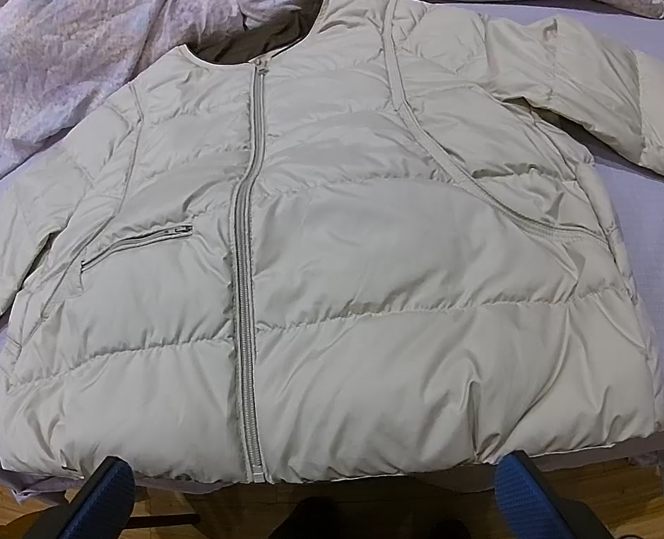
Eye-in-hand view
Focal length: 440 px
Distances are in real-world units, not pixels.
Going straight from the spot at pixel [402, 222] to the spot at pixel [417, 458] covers 6.3 inches.
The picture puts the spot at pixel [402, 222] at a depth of 12.1 inches.
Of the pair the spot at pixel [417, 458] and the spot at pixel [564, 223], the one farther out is the spot at pixel [564, 223].
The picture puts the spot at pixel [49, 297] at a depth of 14.5 inches.
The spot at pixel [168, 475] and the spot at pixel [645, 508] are 39.7 inches apart.
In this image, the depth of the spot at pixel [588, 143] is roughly 13.7 inches.
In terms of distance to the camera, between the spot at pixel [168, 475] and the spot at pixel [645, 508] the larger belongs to the spot at pixel [645, 508].
